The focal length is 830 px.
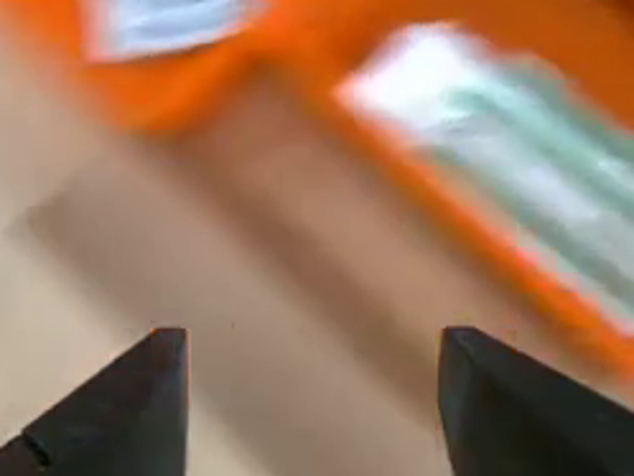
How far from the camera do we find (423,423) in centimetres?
24.7

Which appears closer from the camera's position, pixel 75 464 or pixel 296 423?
pixel 75 464

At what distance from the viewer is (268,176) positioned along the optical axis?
0.26 m

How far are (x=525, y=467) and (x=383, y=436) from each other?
16.7 centimetres

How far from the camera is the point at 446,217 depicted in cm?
24.1

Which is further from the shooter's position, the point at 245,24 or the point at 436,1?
the point at 436,1

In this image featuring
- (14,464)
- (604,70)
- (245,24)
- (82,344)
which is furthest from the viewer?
(604,70)

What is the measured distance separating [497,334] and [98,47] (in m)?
0.15

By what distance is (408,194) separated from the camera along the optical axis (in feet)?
0.85

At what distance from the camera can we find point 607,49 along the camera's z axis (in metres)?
0.27

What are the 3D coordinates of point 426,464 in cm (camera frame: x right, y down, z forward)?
(3.1, 6.6, 24.5)

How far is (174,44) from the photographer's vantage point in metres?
0.25

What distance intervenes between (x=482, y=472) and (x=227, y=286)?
163 mm

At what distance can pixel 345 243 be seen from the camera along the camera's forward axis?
25.5 cm

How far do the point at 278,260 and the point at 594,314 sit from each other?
9.2 centimetres

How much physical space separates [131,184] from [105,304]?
0.04m

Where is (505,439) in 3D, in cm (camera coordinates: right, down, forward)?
(1.9, 2.0, 8.6)

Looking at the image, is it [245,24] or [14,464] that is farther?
[245,24]

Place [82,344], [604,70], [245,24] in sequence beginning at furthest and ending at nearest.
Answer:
[604,70], [82,344], [245,24]

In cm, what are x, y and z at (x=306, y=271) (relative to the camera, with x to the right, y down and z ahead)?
(-0.4, 1.0, 25.2)

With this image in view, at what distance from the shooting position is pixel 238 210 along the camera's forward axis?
0.25 meters

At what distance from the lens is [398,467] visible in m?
0.24

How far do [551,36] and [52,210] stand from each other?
166 mm
